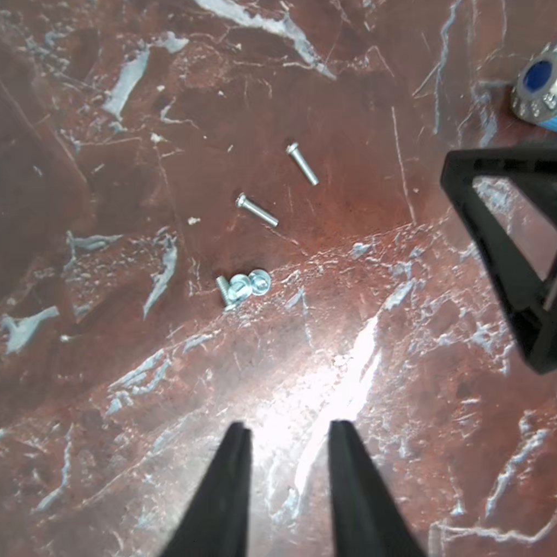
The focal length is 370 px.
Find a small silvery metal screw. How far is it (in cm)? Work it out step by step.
Position in the image: (291, 149)
Endpoints: (290, 145), (313, 185)
Span in pixels = √((313 - 290)² + (185 - 145)²) = 46 px
Real span ≈ 2.3 cm
Distance from the camera = focal length × real span / span in pixels = 370 × 2.3 / 46 = 18.5 cm
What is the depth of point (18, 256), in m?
0.16
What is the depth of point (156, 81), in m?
0.17
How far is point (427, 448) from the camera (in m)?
0.20
